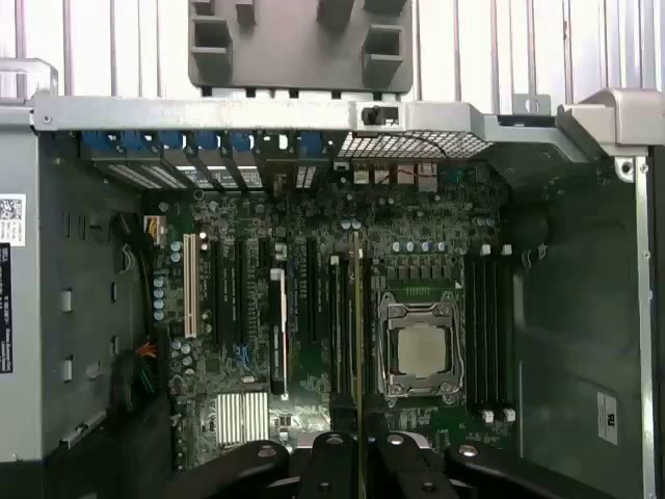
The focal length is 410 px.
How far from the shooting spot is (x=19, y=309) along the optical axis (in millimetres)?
200

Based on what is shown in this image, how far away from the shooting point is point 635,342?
0.24 m

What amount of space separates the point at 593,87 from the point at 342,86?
25.7 cm

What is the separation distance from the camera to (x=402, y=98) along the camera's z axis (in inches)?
15.33

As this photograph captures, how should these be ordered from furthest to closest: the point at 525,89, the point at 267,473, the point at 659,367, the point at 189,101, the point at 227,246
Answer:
the point at 525,89
the point at 227,246
the point at 659,367
the point at 189,101
the point at 267,473

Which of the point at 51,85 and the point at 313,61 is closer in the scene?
the point at 51,85

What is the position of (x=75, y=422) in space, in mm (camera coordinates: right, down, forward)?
(-147, 96, 233)

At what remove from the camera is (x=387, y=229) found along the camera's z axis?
0.37 meters

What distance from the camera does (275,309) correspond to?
29.0 centimetres

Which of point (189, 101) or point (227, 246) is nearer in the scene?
point (189, 101)

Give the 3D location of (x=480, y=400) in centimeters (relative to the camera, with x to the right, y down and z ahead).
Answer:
(13.5, 13.3, 37.3)

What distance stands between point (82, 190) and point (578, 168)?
1.017 ft

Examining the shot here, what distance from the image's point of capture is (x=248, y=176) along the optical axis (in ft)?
0.99

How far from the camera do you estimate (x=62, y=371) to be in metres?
0.22

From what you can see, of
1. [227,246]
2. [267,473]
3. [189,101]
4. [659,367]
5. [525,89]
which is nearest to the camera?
[267,473]

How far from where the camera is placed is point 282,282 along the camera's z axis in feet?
0.95

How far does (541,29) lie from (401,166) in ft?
0.73

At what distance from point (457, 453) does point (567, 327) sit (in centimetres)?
25.1

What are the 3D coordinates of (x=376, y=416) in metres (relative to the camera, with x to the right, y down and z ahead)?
(0.015, 0.056, 0.142)

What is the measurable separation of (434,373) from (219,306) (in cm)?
19.8

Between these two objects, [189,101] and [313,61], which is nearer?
[189,101]

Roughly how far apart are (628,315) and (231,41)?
1.215 ft

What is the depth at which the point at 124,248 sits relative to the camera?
30.0 cm
